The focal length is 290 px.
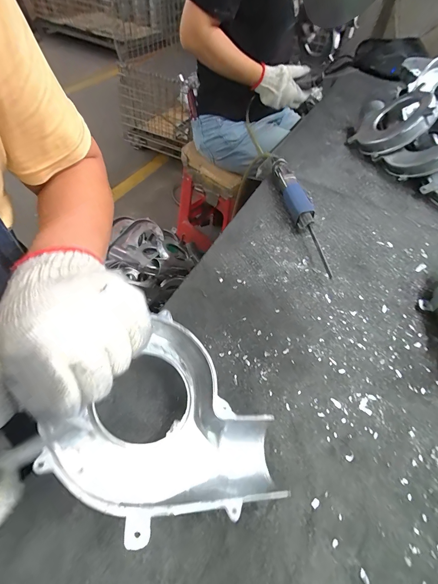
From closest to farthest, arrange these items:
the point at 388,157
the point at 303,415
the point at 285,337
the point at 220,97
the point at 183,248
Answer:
the point at 303,415 → the point at 285,337 → the point at 388,157 → the point at 220,97 → the point at 183,248

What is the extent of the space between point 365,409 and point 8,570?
333 mm

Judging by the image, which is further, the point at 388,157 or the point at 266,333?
the point at 388,157

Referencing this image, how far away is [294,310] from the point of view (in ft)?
1.209

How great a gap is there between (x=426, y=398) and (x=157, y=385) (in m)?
0.292

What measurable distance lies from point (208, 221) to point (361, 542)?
1369mm

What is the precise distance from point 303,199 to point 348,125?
449 mm

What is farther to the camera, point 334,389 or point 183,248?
point 183,248

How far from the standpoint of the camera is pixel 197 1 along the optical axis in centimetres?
66.6

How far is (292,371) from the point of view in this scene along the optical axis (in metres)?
0.319

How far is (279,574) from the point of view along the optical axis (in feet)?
0.721

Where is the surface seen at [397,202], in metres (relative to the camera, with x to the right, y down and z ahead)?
(0.339, -0.169, 0.544)

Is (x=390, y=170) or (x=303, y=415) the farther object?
(x=390, y=170)

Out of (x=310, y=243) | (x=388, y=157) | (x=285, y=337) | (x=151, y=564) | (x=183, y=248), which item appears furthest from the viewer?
(x=183, y=248)

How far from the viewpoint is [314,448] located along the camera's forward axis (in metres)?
0.275

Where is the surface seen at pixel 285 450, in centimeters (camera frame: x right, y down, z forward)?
(6.3, 15.2, 27.0)

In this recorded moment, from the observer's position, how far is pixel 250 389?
304 millimetres

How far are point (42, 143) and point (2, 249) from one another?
0.118 metres

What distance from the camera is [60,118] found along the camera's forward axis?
29.2 cm

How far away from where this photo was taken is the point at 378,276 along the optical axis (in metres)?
0.416

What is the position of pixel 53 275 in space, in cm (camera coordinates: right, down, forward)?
(-12.6, -1.2, 22.0)

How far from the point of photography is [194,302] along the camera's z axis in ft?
1.198

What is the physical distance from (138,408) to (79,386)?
0.378ft
